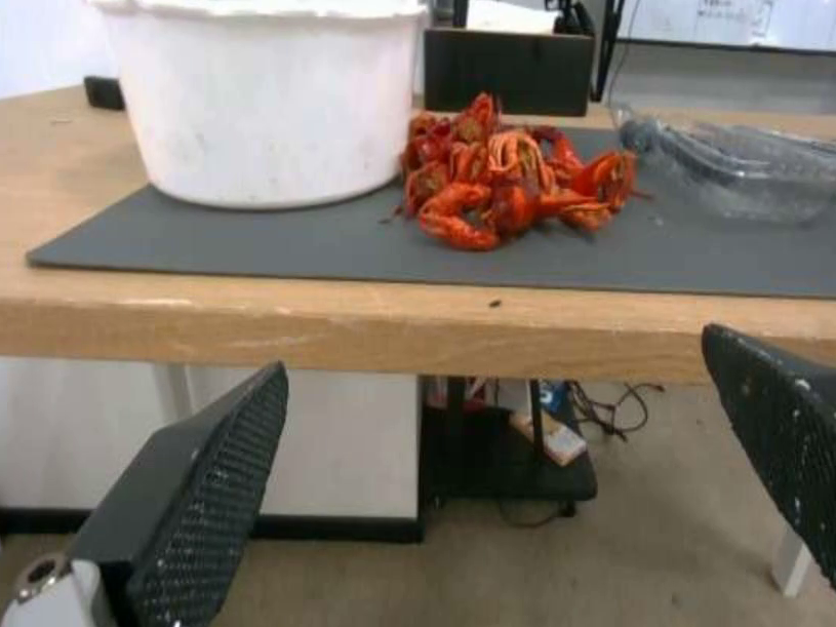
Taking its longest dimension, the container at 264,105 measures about 181 millimetres.
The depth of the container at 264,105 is 285 millimetres.
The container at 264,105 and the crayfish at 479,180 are 128 millimetres apart.
